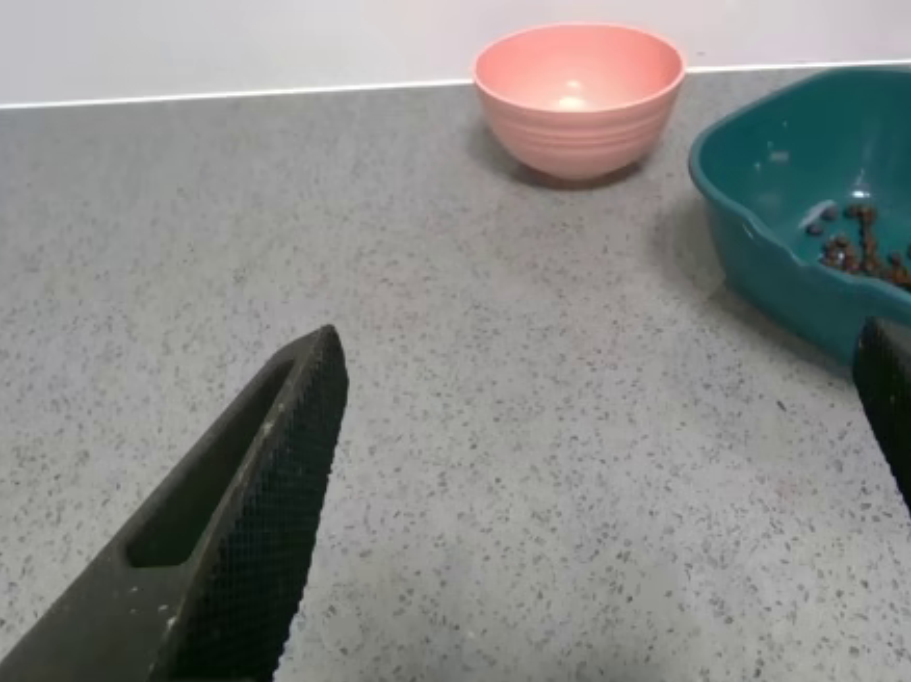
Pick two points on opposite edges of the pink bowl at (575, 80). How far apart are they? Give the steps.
Physical span ≈ 12.2 cm
Edges: (483, 101), (672, 101)
Span in pixels = 672 − 483 = 189 px
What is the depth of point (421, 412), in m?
0.34
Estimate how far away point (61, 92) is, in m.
0.60
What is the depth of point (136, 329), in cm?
39.4
